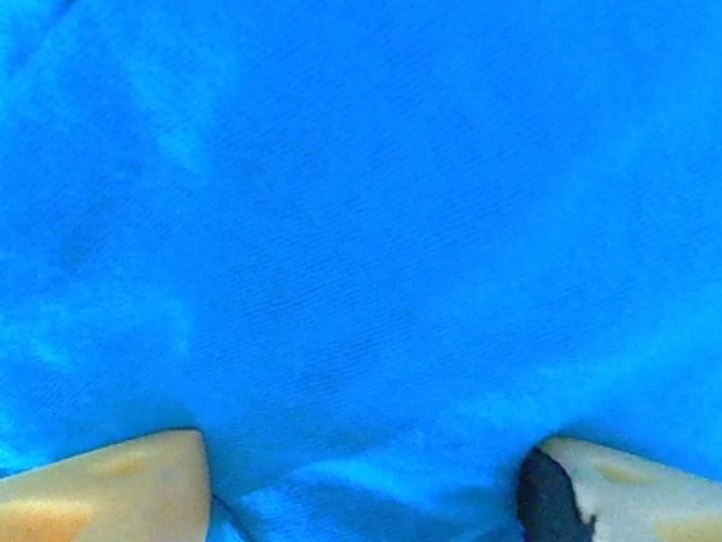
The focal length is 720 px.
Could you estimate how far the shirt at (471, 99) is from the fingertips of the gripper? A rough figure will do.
approximately 2 inches
